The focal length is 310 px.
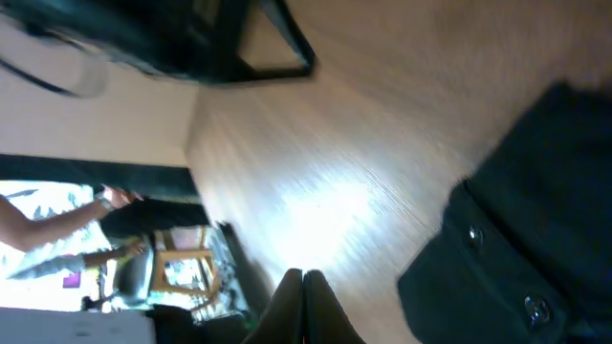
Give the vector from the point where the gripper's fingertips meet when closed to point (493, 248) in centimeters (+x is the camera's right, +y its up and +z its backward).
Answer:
(9.6, -0.4, -6.0)

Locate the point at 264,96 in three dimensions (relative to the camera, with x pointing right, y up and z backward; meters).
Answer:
(-0.059, 0.113, -0.471)

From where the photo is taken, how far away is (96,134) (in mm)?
696

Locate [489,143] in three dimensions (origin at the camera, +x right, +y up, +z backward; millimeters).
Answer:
(126, 19, -209)

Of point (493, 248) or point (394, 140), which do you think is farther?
point (394, 140)

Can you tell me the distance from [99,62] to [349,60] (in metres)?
0.571

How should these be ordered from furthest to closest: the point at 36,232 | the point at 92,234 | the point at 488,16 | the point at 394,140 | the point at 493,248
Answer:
1. the point at 92,234
2. the point at 36,232
3. the point at 394,140
4. the point at 488,16
5. the point at 493,248

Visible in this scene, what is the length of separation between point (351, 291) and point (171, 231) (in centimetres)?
160.9

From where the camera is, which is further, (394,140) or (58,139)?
(58,139)

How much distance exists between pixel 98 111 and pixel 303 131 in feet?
1.781

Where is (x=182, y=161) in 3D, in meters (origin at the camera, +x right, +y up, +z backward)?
(-0.325, 0.025, -0.832)

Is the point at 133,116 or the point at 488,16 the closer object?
the point at 488,16

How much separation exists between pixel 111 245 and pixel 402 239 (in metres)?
1.698

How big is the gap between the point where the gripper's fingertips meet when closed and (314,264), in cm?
27.0

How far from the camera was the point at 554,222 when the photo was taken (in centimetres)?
13.3

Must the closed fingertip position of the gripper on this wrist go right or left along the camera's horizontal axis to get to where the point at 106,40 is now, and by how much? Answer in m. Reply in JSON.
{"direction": "left", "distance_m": 0.096}

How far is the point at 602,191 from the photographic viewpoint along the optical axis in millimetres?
121

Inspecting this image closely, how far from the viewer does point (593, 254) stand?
4.83 inches

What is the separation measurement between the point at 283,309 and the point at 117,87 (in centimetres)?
75.6

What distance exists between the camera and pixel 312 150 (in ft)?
1.206

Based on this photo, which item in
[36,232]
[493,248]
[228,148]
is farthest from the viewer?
[36,232]

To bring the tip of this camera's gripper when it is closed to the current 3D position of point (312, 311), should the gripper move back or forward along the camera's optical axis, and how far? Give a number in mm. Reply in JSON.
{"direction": "back", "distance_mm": 29}

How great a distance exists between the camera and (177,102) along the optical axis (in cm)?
75.1

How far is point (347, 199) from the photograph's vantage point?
1.039ft

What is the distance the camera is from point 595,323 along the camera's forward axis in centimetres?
12.6

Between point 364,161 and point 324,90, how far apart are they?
10.6cm

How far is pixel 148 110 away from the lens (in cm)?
72.6
